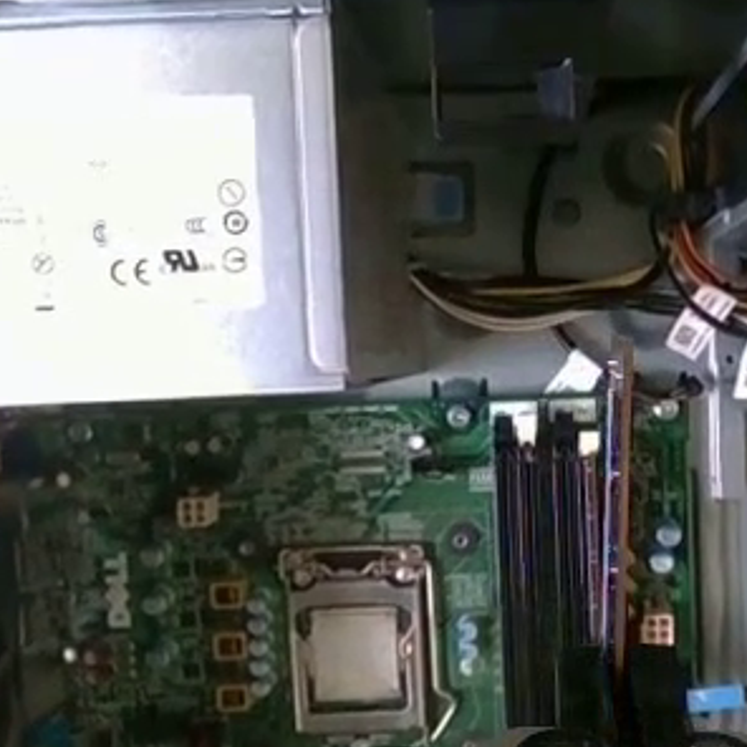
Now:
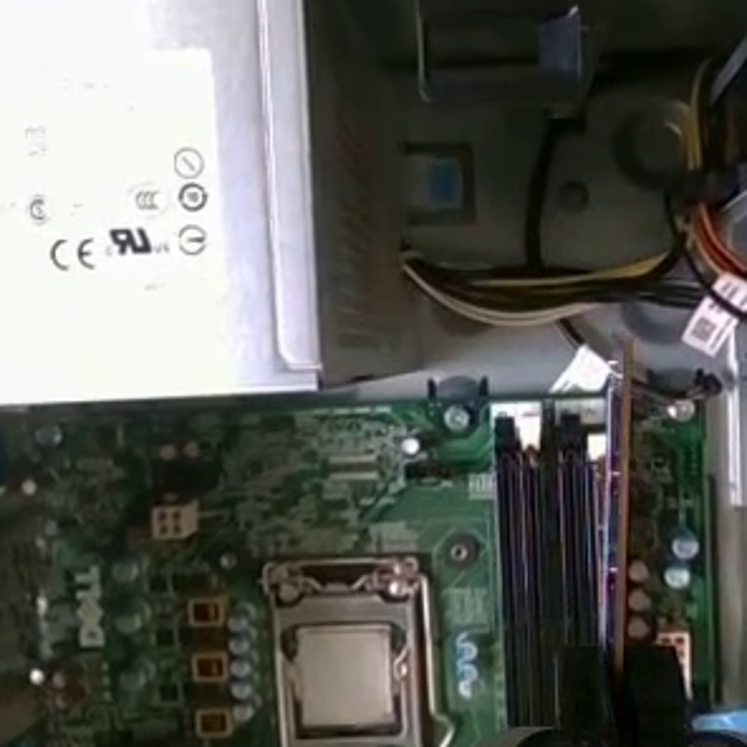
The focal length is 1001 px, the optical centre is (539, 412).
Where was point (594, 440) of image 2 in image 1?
[585, 437]
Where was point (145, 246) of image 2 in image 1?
[193, 265]
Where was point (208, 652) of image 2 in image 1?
[228, 632]
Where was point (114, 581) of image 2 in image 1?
[141, 567]
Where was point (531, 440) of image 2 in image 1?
[527, 437]
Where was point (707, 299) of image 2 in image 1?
[688, 308]
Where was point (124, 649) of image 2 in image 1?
[149, 630]
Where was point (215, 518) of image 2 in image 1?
[234, 508]
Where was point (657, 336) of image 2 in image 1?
[643, 341]
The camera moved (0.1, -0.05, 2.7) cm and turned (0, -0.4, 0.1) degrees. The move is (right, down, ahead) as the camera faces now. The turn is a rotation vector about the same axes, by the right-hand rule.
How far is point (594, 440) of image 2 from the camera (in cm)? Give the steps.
In image 1: (585, 437)
Lens distortion: small
Without the rotation = (585, 437) rotated by (0, 0.4, -0.1) degrees = (592, 437)
Disparity in y = 437 - 440 = -3 px, too small to triangulate
Estimated depth ≈ 31.8 cm
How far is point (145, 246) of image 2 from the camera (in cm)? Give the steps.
In image 1: (193, 265)
Lens distortion: small
Without the rotation = (193, 265) rotated by (0, 0.4, -0.1) degrees = (201, 266)
Disparity in x = 201 - 145 = 56 px
Pixels from centre = 201 - 539 = -338 px
Depth = (focal length × move right - pixels from centre × move ahead) / disparity = (1001 × 0.1 - (-338) × 2.7) / 56 = (100.1 - (-912.6)) / 56 = 1012.7 / 56 = 18.1 cm
